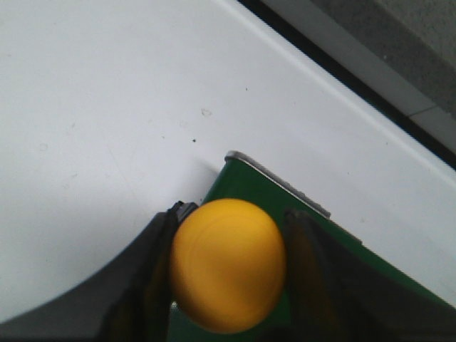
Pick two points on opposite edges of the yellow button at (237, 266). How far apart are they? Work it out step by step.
True span ≈ 3.6 cm
Opposite edges: (170, 266), (285, 266)
Span in the image = 285 - 170 = 115 px
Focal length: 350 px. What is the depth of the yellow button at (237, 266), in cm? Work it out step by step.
Depth = focal length × true span / span in the image = 350 × 3.6 / 115 = 11.0 cm
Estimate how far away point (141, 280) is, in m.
0.080
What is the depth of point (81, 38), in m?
0.276
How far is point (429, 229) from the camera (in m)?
0.368
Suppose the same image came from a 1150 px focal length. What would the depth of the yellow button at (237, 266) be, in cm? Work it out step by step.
Depth = focal length × true span / span in the image = 1150 × 3.6 / 115 = 36.0 cm
